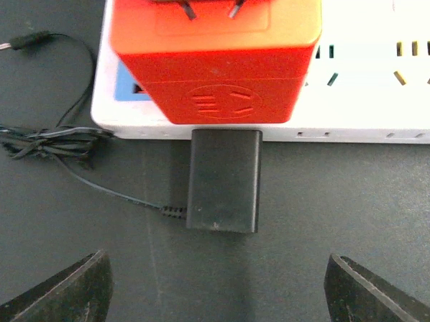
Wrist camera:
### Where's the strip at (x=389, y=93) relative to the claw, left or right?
Right.

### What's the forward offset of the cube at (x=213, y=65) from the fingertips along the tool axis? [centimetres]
Around 1.2 cm.

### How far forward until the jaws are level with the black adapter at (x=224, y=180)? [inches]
Around 1.8 in.

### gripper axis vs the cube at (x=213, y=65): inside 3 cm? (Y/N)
N.

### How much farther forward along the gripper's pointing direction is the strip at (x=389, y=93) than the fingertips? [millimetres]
Around 54 mm.

